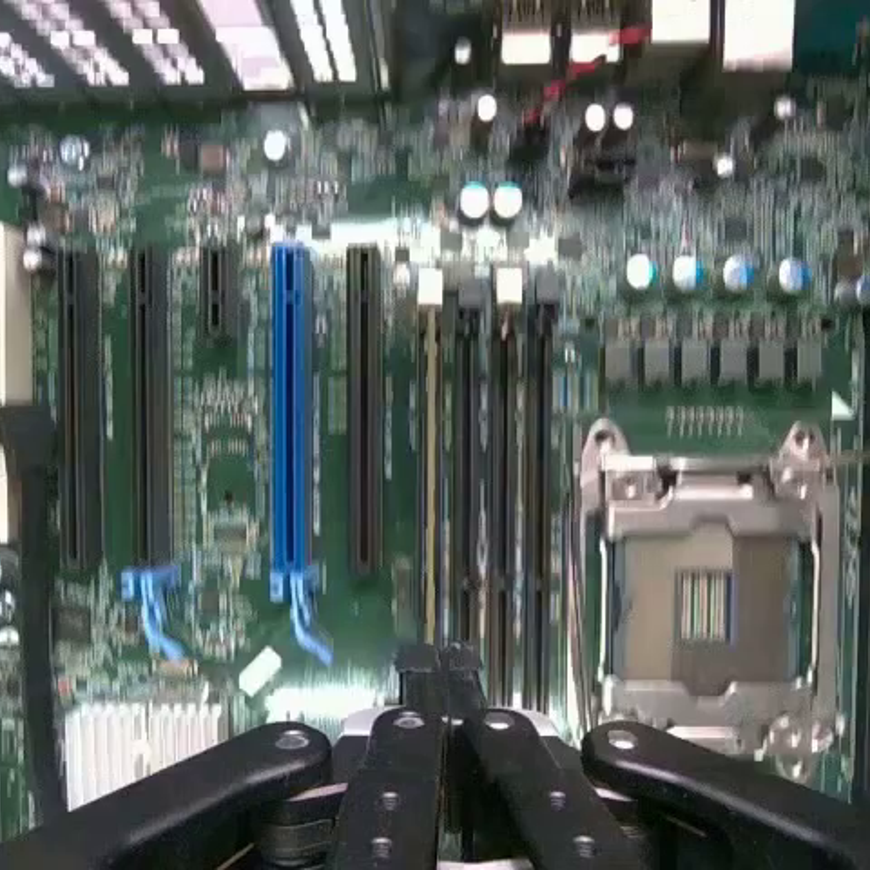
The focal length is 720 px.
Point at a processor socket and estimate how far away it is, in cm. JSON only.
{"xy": [709, 608], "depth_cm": 20.2}
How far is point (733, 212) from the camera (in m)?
0.201
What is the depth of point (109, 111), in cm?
20.7
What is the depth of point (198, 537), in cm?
20.9
